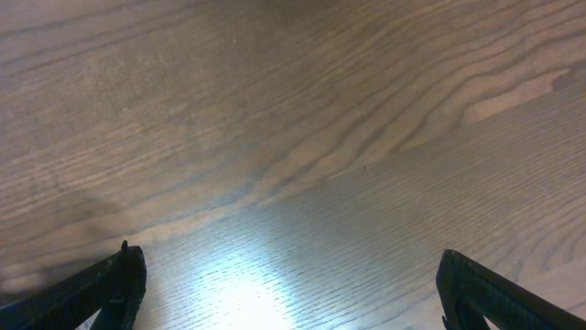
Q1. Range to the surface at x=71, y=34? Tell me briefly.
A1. Relative to the camera, the surface at x=71, y=34 sits at a depth of 27.1 centimeters.

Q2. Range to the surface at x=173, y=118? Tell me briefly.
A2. Relative to the camera, the surface at x=173, y=118 sits at a depth of 28.2 centimeters.

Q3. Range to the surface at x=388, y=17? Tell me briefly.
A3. Relative to the camera, the surface at x=388, y=17 sits at a depth of 28.3 centimeters.

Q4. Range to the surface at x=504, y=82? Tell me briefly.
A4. Relative to the camera, the surface at x=504, y=82 sits at a depth of 29.4 centimeters.

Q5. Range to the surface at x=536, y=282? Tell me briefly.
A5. Relative to the camera, the surface at x=536, y=282 sits at a depth of 31.5 centimeters.

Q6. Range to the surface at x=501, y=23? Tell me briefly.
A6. Relative to the camera, the surface at x=501, y=23 sits at a depth of 28.9 centimeters.

